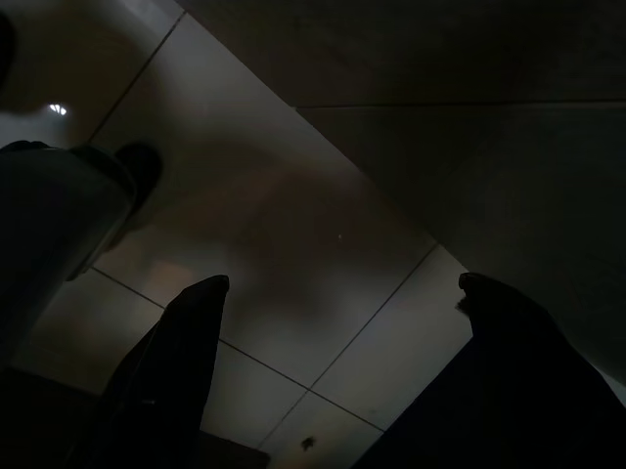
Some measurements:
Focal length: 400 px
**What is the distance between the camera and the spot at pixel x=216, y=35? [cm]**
about 44.2 centimeters

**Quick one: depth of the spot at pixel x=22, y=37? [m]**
about 0.485 meters

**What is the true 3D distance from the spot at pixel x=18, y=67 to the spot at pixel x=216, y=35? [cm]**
about 26.2 centimeters

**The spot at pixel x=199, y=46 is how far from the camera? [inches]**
about 20.9 inches

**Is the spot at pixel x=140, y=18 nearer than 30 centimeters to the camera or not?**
no

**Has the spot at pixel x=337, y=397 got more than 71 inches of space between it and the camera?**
no

